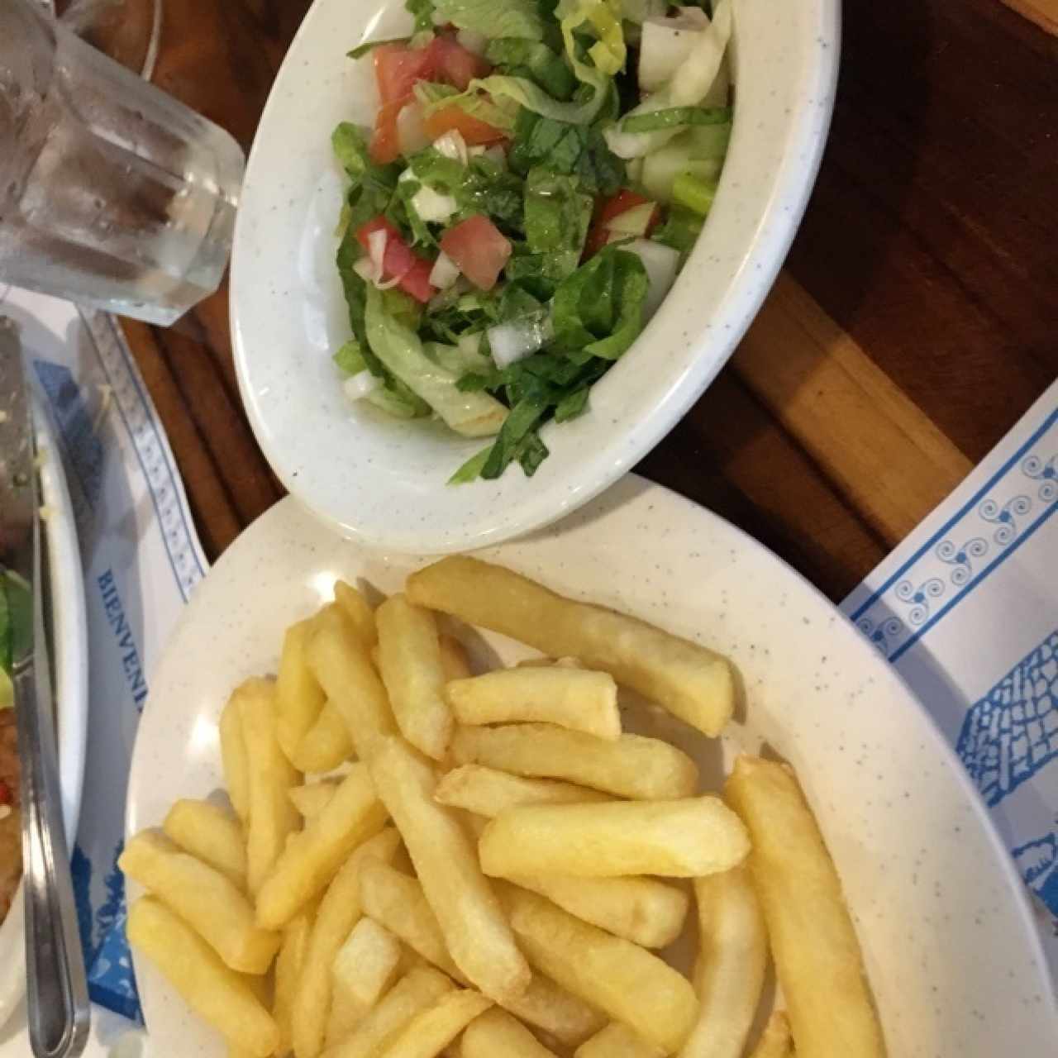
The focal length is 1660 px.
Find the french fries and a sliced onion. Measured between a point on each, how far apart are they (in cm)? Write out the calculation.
French fries: at (585, 635), depth ≈ 39.7 cm
Sliced onion: at (520, 337), depth ≈ 41.0 cm
Offset in the image plane ≈ 7.4 cm
Depth offset = 41.0 - 39.7 = 1.3 cm
Straight-line distance = √(offset in the image plane² + depth offset²) = √(7.4² + 1.3²) = 7.5 cm
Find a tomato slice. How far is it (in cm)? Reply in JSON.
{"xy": [400, 260], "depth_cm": 43.5}
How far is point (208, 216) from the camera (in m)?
0.52
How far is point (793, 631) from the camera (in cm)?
37.8
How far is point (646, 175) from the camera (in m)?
0.41
